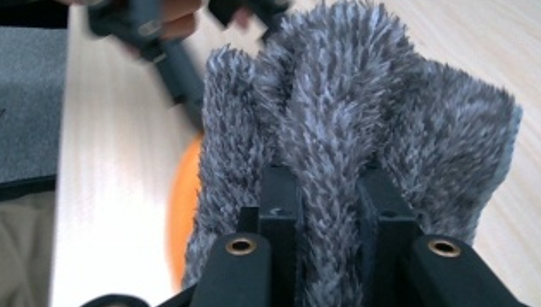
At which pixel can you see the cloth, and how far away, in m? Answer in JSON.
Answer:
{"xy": [348, 149], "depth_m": 0.086}

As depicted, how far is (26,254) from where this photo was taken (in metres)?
0.31

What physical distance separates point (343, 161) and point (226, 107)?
3.3 cm

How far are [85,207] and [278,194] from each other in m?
0.20

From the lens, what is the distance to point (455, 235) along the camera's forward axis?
0.321ft

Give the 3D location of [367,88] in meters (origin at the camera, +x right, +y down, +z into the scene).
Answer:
(0.023, -0.015, 0.087)

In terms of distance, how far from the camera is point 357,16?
88 mm

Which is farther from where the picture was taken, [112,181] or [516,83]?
[516,83]

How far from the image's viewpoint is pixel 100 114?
0.29 m

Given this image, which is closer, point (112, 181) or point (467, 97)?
point (467, 97)

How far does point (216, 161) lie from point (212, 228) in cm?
1.7

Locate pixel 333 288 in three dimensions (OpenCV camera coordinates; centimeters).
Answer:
(1.3, 2.9, 7.9)

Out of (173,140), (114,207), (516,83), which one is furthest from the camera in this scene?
(516,83)

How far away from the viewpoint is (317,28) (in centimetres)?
8.9

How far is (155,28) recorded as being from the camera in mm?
155

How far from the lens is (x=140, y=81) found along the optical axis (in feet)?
1.06

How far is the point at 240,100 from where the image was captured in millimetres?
96

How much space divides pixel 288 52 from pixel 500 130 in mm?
57
